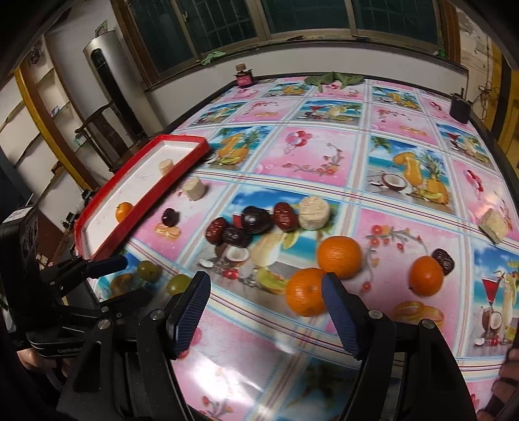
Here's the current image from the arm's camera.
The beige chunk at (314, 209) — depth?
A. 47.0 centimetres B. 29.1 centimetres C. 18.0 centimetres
C
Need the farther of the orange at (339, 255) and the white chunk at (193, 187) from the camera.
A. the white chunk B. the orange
A
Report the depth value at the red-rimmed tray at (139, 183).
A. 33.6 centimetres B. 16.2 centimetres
A
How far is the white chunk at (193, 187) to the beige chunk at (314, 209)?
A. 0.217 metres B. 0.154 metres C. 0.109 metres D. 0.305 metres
B
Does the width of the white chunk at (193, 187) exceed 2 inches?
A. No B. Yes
A
